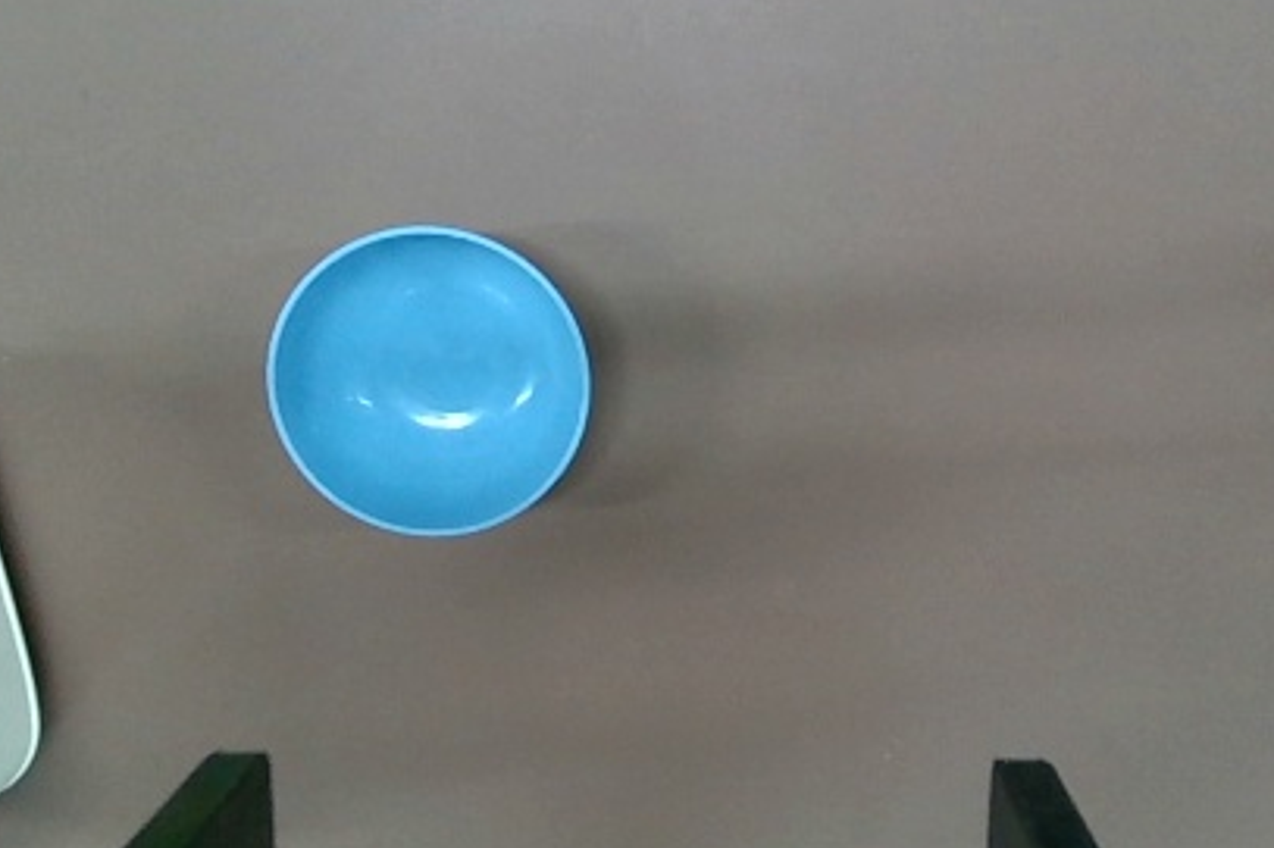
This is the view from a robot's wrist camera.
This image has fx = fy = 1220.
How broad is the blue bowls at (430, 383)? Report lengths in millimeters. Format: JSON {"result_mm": 136}
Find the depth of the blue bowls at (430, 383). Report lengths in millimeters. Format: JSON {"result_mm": 550}
